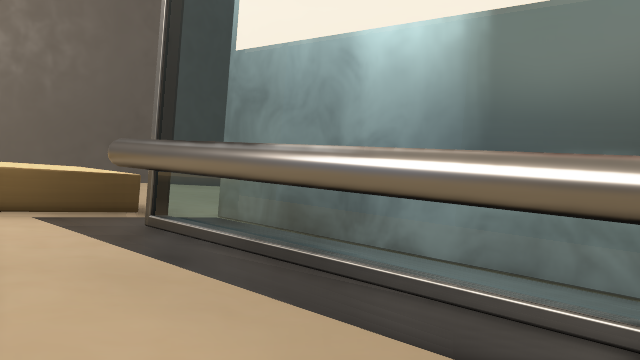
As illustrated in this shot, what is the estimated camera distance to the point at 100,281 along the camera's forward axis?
0.258m

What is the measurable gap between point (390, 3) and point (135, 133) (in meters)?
1.926

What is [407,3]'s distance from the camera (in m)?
0.292

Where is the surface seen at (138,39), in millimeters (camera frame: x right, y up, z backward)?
(-664, 514, -2069)

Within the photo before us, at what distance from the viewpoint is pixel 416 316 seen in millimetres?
241

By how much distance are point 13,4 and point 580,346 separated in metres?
1.982

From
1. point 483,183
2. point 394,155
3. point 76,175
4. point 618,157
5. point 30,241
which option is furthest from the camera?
point 76,175

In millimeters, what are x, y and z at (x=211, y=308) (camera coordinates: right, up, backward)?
(-43, -51, -227)

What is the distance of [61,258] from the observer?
306mm

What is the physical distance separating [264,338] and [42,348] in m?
0.068

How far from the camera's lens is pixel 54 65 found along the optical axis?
6.137 feet

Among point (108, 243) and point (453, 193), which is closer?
point (453, 193)

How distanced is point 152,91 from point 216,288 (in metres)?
1.984

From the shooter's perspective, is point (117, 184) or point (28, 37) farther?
point (28, 37)

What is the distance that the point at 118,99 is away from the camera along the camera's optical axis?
2031 millimetres

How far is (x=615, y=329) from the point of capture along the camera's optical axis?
0.707 ft

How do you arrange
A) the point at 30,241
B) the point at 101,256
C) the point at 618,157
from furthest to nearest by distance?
1. the point at 30,241
2. the point at 101,256
3. the point at 618,157

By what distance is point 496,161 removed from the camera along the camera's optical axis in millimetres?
167

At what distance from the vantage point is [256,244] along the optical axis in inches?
14.63

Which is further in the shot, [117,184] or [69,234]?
[117,184]

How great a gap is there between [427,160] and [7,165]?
1.582 feet

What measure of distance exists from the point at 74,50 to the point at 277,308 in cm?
192.7

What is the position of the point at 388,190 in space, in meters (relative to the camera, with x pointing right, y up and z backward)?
(0.024, -0.004, -0.196)
